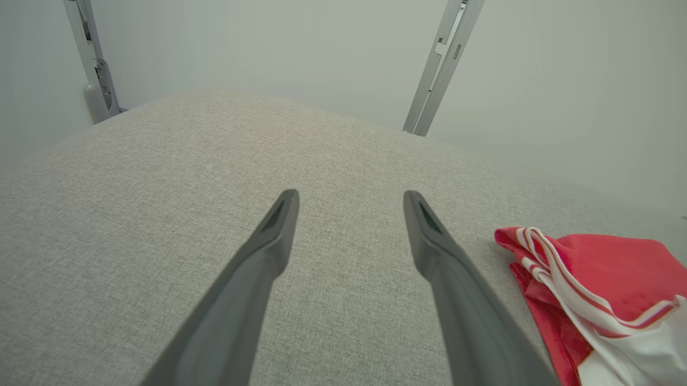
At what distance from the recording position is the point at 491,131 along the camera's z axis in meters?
0.752

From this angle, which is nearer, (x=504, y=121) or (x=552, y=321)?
(x=552, y=321)

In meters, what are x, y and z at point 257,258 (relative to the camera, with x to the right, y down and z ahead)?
(-0.024, 0.021, 0.072)

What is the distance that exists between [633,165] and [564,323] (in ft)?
2.901

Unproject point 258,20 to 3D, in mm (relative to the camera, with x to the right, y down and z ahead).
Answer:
(-229, -446, 695)

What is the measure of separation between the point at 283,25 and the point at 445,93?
47.7 centimetres

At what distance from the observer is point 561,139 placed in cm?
72.7

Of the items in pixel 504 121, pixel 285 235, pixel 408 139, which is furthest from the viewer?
pixel 504 121

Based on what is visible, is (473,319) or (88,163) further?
(88,163)

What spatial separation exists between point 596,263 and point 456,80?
1.972 feet

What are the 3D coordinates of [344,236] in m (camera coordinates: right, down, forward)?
(0.002, 0.047, 0.234)

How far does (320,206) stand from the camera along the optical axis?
0.258 m

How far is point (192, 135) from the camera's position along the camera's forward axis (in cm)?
31.8

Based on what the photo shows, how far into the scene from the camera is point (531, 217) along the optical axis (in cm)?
31.0

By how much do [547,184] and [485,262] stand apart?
0.259 m

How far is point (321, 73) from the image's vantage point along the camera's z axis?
0.748m

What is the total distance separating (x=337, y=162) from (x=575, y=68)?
2.339 ft

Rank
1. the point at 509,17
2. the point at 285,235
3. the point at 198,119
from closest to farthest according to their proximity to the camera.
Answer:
the point at 285,235 → the point at 198,119 → the point at 509,17

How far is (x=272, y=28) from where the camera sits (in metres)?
0.701

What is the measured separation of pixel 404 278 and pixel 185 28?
89.8 cm

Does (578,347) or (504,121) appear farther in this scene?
(504,121)

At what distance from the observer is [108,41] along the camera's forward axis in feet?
2.568

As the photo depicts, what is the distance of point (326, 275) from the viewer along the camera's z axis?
0.667 feet
